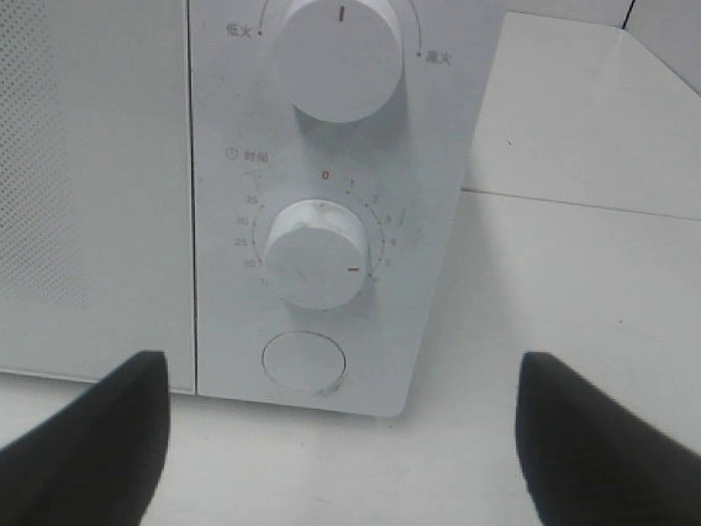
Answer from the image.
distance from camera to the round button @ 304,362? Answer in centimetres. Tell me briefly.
Roughly 26.4cm.
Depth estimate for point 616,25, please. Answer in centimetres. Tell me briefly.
98.6cm.
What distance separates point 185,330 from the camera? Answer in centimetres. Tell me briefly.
The depth is 25.7cm.
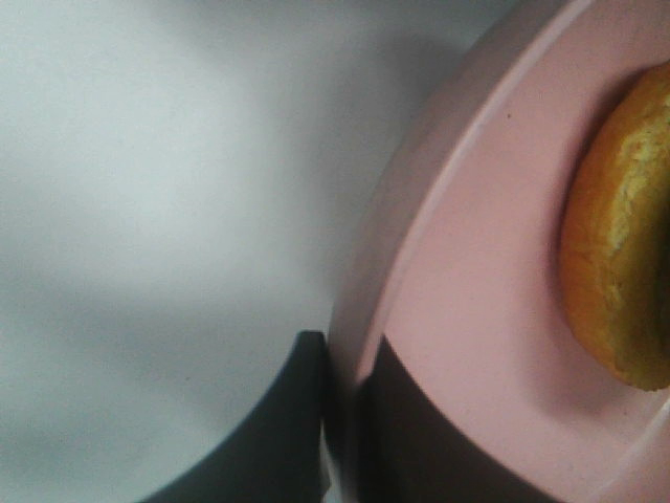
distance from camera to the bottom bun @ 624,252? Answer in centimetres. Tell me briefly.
Roughly 13.9cm.
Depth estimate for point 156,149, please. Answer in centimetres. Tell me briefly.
18.4cm.
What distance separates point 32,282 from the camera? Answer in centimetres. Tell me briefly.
The depth is 17.7cm.
